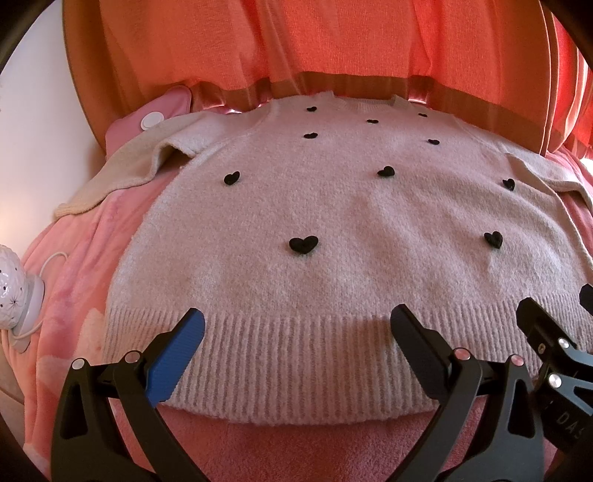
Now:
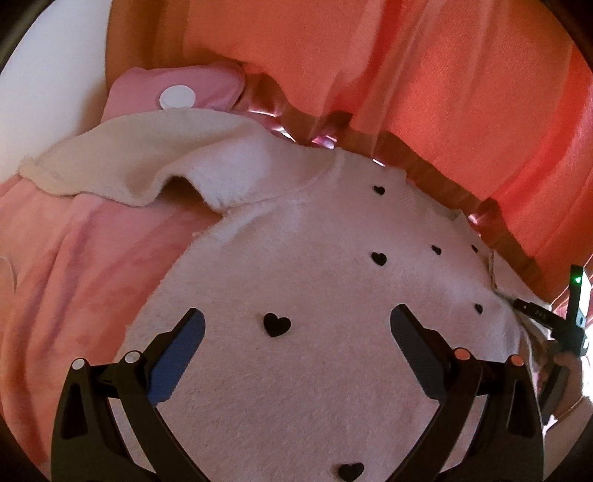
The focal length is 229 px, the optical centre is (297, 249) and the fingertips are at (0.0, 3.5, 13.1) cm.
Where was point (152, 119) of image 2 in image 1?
[139, 139]
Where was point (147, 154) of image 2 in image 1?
[144, 158]
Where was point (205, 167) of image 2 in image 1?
[178, 136]
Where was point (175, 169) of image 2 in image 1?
[161, 143]
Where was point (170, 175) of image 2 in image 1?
[159, 147]
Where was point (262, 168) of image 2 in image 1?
[219, 130]
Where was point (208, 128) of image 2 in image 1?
[177, 126]
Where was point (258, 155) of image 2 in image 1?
[214, 125]
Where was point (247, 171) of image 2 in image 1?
[207, 133]
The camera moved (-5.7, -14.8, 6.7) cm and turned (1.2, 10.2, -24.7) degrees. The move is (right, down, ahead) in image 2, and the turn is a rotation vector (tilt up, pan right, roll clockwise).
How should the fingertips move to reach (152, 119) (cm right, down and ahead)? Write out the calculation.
Same point in image 1: (139, 139)
Lens distortion: too large to triangulate
Estimated depth ≈ 17.6 cm
Right of the camera ≈ -15.3 cm
Down from the camera ≈ -13.6 cm
From the fingertips = (right, down, depth) - fingertips = (-15.3, -13.6, 17.6) - (0.0, 3.5, 13.1) = (-15.3, -17.1, 4.5) cm
Is that point where the fingertips would close? no
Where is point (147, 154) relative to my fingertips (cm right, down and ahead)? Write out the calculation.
Same point in image 1: (144, 158)
Lens distortion: too large to triangulate
Estimated depth ≈ 18.2 cm
Right of the camera ≈ -15.3 cm
Down from the camera ≈ -9.6 cm
From the fingertips = (right, down, depth) - fingertips = (-15.3, -9.6, 18.2) - (0.0, 3.5, 13.1) = (-15.3, -13.1, 5.1) cm
Is that point where the fingertips would close? no
